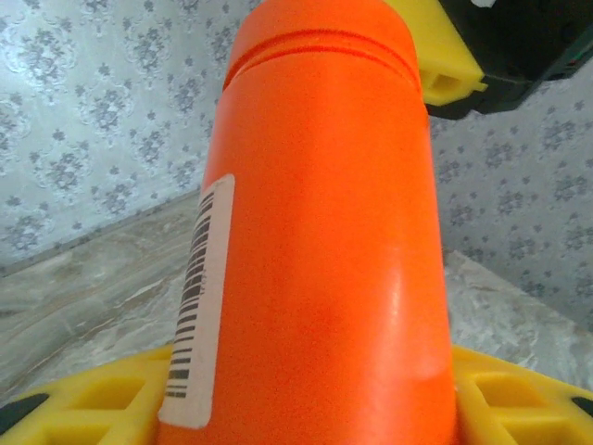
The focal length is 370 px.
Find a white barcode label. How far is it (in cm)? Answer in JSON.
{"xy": [186, 408], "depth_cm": 5.5}
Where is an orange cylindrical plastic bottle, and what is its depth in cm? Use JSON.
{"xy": [334, 356], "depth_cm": 5.2}
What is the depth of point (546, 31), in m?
0.130
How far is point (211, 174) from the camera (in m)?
0.073
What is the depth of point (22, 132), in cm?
36.5
